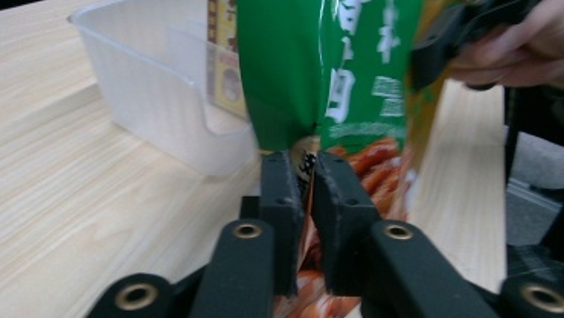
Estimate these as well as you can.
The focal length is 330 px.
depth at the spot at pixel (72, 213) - 21.6 cm.
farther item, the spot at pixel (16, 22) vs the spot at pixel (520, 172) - The spot at pixel (520, 172).
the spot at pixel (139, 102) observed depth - 23.6 cm.
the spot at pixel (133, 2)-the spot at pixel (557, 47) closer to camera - The spot at pixel (557, 47).
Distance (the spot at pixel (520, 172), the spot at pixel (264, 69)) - 165.4 cm.
